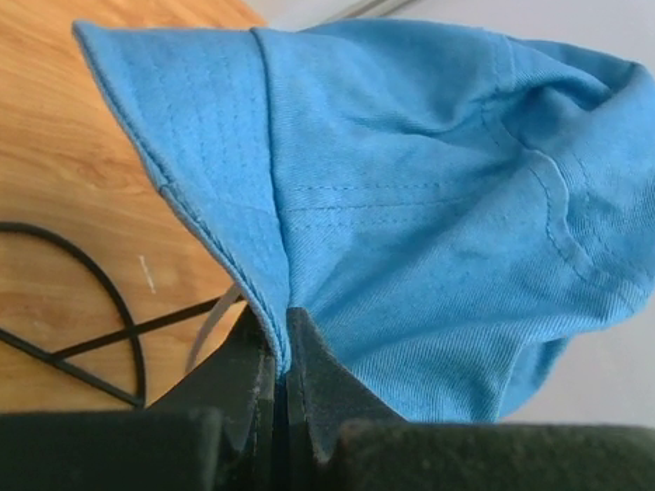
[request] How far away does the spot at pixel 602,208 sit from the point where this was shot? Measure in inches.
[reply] 7.5
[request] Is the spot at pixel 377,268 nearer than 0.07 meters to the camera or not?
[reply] No
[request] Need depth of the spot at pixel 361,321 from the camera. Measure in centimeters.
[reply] 15.7
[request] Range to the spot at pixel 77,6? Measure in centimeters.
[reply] 43.6
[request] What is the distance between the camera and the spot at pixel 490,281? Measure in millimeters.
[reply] 176
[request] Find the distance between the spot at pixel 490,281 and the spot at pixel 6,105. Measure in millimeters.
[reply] 294
